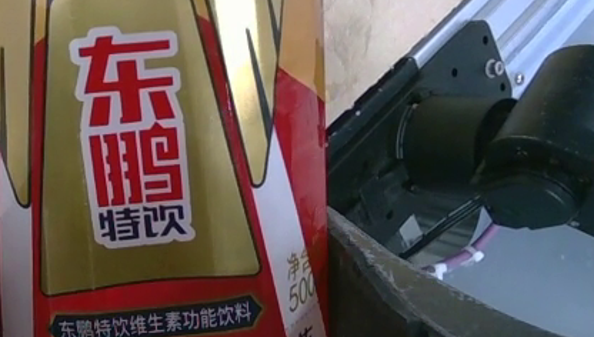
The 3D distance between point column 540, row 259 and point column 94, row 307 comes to 51cm.
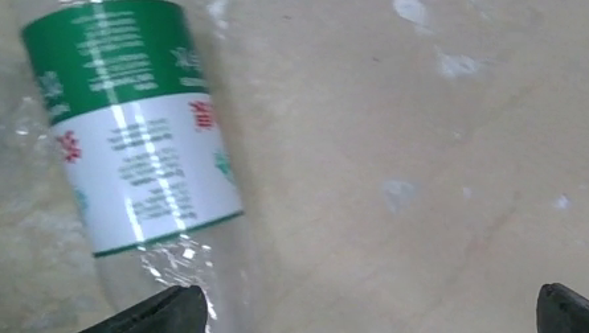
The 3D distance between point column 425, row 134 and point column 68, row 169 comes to 16cm.
